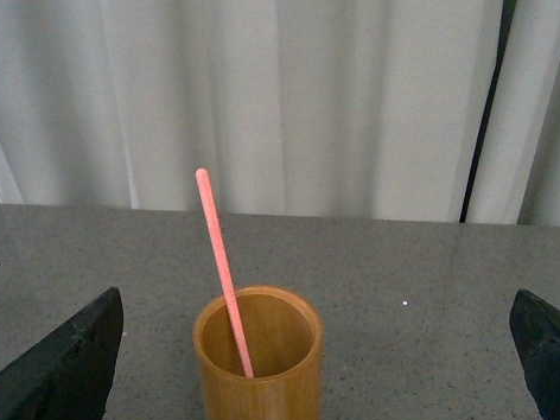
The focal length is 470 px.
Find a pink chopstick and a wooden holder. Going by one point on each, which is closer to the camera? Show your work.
Pink chopstick: pixel (223, 274), depth ~ 30.6 cm
Wooden holder: pixel (259, 409), depth ~ 26.6 cm
Comparison: 26.6 < 30.6
Closer to the camera: wooden holder
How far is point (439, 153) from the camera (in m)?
0.576
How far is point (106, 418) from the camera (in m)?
0.379
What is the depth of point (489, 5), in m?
0.486
